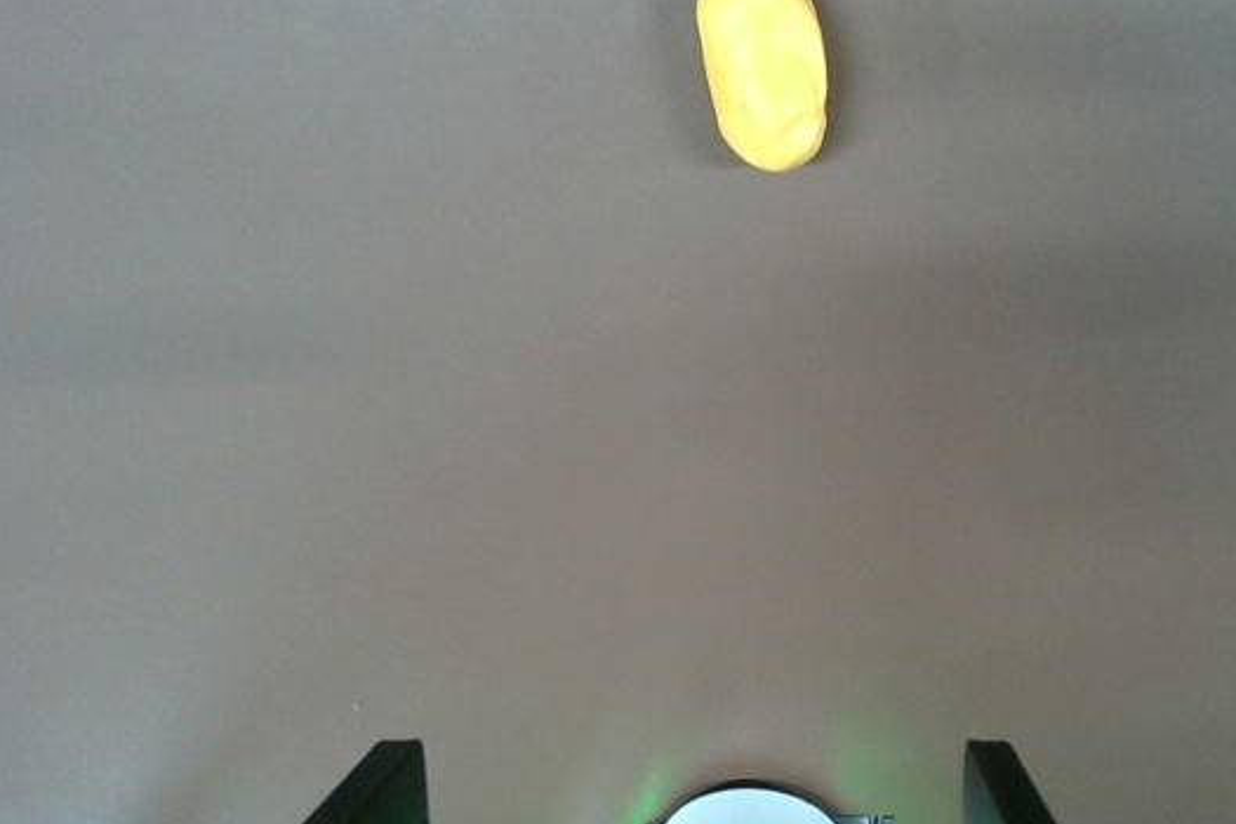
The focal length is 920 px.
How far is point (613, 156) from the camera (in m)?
0.460
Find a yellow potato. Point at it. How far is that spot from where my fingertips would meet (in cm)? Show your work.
Where the fingertips would meet: pixel (696, 802), depth: about 16.4 cm
Yellow potato: pixel (759, 24), depth: about 39.0 cm
Forward = object depth - fingertip depth = 39.0 - 16.4 = 22.6 cm
Right of the fingertips: about 1.3 cm
Down from the fingertips: about -24.8 cm
Straight-line distance = sqrt(forward^2 + right^2 + down^2) = sqrt(22.6^2 + 1.3^2 + (-24.8)^2) = 33.6 cm
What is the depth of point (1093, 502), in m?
0.542
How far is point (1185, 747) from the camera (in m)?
0.630
